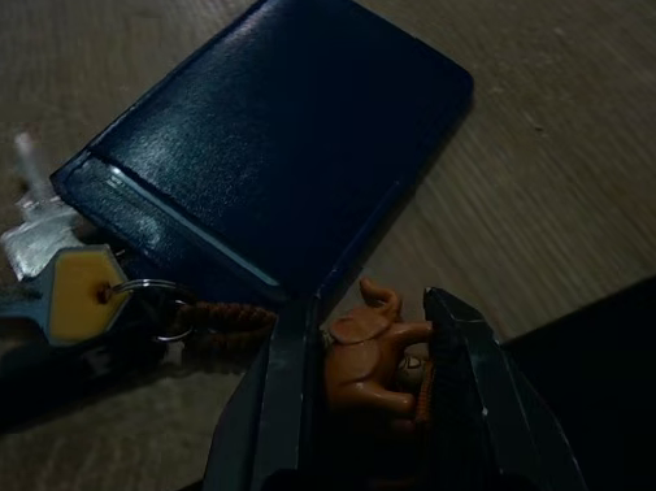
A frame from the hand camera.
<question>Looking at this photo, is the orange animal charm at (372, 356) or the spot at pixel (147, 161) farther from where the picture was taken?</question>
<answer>the spot at pixel (147, 161)</answer>
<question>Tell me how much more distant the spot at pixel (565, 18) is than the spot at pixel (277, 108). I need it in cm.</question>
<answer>4.1 cm</answer>
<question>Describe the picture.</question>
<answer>In dim light, a dark gripper is around a small orange elephant figurine on a wood-look surface, near a dark blue wallet-like item and a key with a yellow head.</answer>
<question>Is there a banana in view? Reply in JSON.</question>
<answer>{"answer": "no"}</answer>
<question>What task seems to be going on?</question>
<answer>A gripper seems to be grasping a small orange elephant figurine.</answer>
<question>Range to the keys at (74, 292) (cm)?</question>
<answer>11.8 cm</answer>
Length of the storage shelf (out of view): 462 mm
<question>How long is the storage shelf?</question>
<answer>462 mm</answer>
